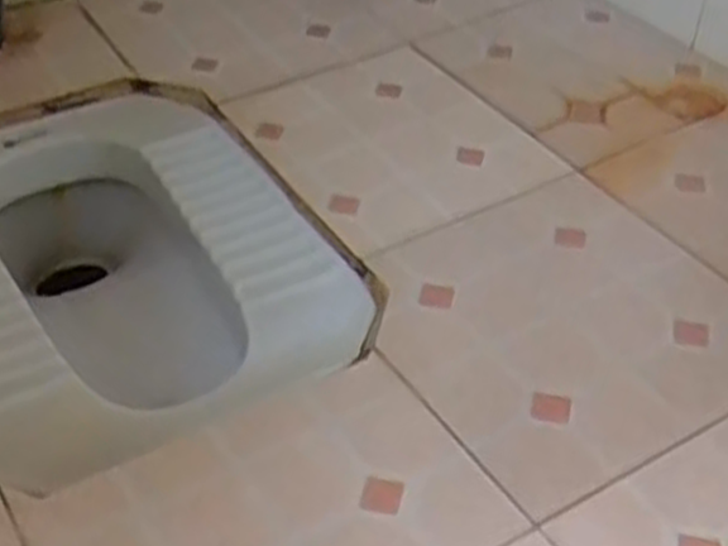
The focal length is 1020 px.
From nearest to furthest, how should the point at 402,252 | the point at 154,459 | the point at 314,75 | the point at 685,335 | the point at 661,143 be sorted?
the point at 154,459, the point at 685,335, the point at 402,252, the point at 661,143, the point at 314,75

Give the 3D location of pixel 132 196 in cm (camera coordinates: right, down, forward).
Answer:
(-24.3, -8.0, 106.3)

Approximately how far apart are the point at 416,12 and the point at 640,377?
601mm

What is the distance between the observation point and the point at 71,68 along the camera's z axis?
1.116 metres

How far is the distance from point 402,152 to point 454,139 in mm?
56

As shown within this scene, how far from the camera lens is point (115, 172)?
1.052m

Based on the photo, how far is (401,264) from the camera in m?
0.887

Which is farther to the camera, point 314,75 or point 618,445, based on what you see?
point 314,75

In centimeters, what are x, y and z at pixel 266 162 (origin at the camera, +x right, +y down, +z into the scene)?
(-9.7, -10.9, 100.4)

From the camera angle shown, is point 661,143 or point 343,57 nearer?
point 661,143

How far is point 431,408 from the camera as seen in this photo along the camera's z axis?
76.4 cm

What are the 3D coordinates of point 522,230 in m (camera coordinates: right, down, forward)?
(0.143, -0.038, 0.922)

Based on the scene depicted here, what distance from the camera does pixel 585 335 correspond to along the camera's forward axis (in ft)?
2.699

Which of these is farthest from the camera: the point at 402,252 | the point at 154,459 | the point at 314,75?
the point at 314,75

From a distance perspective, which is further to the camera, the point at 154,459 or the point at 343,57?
the point at 343,57

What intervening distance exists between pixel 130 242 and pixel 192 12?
303 millimetres

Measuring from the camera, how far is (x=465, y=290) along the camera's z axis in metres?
0.863

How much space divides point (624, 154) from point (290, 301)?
386 mm

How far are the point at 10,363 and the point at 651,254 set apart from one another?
54.7 cm

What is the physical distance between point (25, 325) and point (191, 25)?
0.486m

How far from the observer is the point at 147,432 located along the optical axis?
2.421 ft

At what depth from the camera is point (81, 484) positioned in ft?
2.324

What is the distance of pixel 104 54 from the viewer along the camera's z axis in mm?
1131
